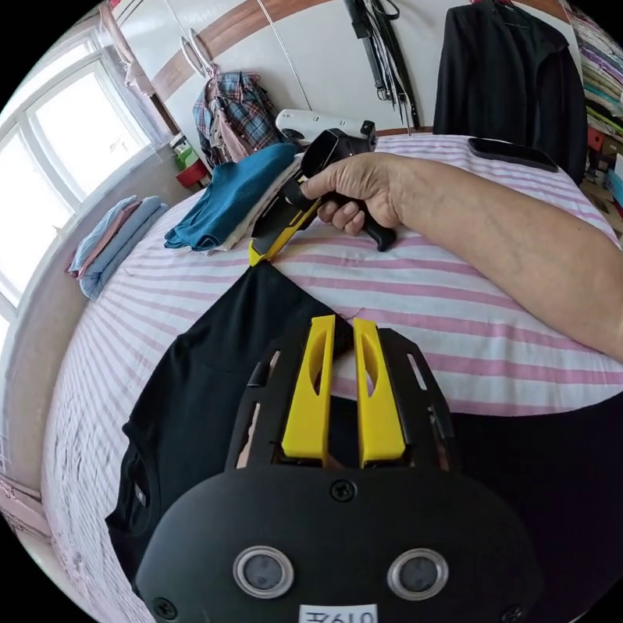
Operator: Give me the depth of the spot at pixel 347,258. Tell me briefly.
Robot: The spot at pixel 347,258 sits about 27.0 cm away.
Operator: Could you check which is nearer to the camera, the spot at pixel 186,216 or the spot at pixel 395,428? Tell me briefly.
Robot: The closer one is the spot at pixel 395,428.
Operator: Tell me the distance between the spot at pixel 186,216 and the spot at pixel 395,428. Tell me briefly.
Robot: Roughly 86.5 cm in a straight line.
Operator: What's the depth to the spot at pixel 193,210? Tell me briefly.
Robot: The camera is 68.9 cm from the spot at pixel 193,210.
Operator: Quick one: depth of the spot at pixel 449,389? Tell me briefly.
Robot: Looks like 14.8 cm.
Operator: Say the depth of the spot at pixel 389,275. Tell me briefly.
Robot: Roughly 23.1 cm from the viewpoint.
